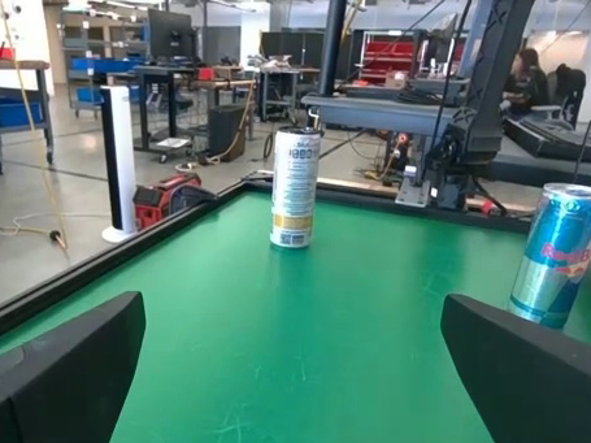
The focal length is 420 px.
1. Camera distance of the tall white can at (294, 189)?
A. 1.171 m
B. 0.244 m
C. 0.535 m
C
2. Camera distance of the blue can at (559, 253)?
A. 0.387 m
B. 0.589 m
A
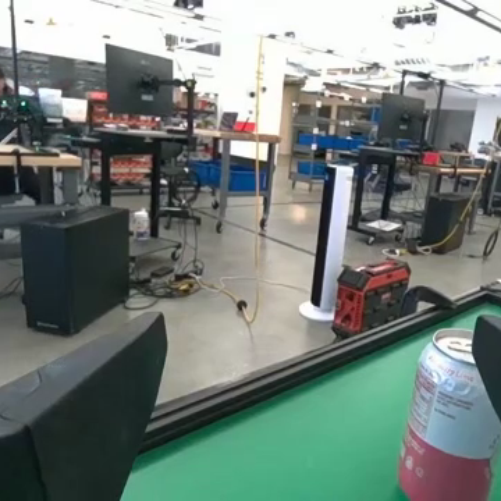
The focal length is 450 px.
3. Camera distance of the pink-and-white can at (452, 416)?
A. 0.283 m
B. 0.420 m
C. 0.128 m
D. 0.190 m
A
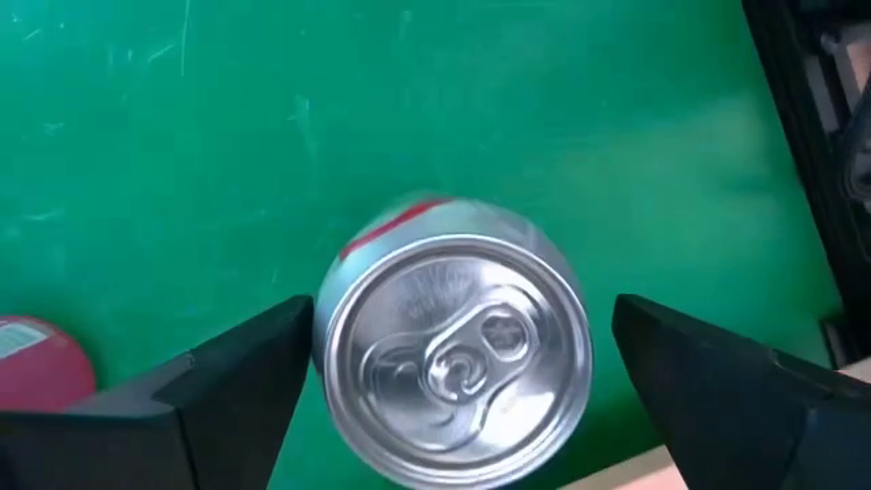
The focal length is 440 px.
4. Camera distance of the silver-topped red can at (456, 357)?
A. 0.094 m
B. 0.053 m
A
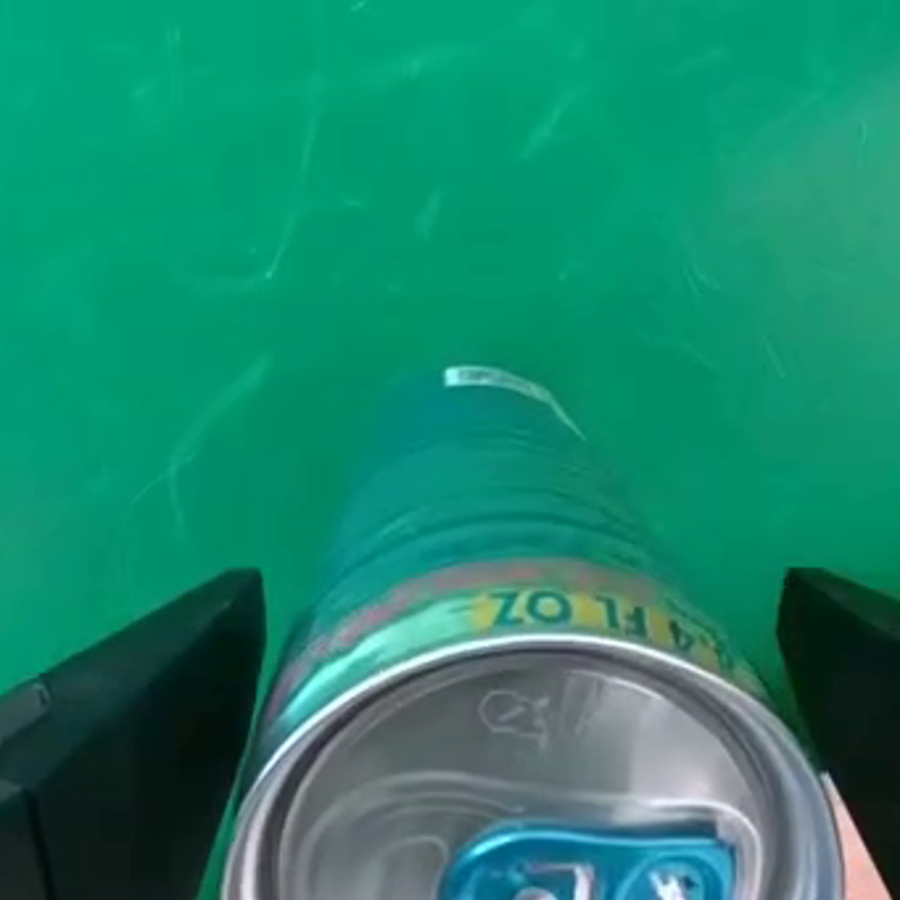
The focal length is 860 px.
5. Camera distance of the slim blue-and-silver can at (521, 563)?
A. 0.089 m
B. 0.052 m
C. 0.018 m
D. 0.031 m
A
